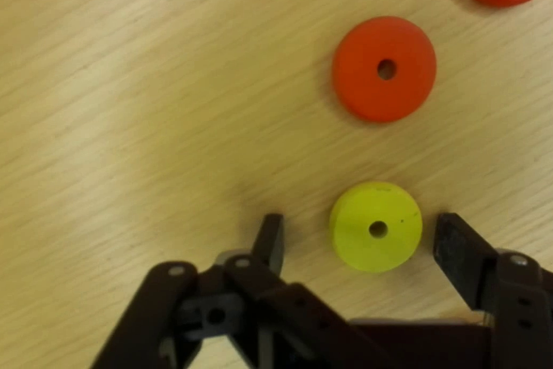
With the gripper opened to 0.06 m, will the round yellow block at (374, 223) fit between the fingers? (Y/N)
Y

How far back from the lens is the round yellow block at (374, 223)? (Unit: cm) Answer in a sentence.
The range from the camera to the round yellow block at (374, 223) is 15.7 cm.

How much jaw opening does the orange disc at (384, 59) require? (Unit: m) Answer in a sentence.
The real-world width of the orange disc at (384, 59) is close to 0.036 m.

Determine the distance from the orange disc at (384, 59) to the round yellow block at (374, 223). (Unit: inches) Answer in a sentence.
distance from the orange disc at (384, 59) to the round yellow block at (374, 223) is roughly 2.5 in

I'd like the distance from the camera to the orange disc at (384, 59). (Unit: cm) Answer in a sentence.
The range from the camera to the orange disc at (384, 59) is 13.7 cm.

